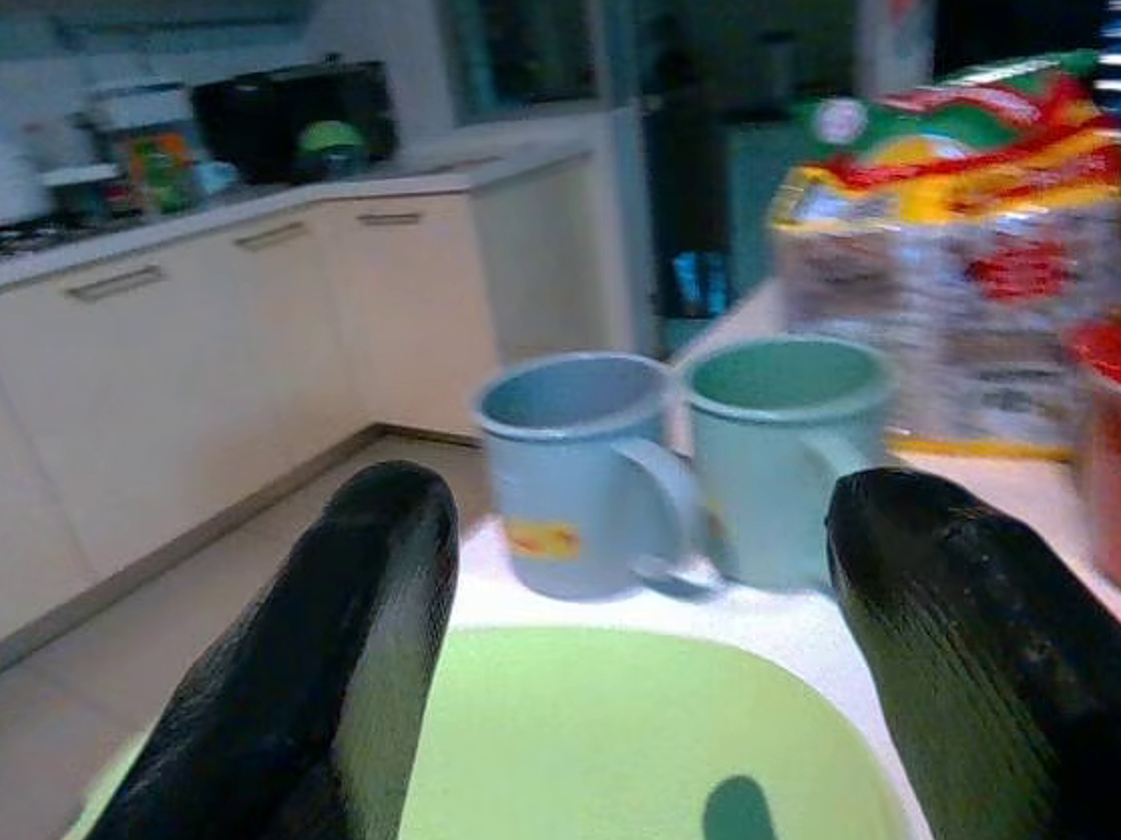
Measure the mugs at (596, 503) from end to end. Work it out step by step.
True size ~ 10.8 cm
Endpoints: (563, 353), (617, 592)
Size in pixels = sqrt((617 - 563)**2 + (592 - 353)**2) = 245 px
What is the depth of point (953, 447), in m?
0.40
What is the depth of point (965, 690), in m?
0.07
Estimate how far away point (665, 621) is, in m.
0.31
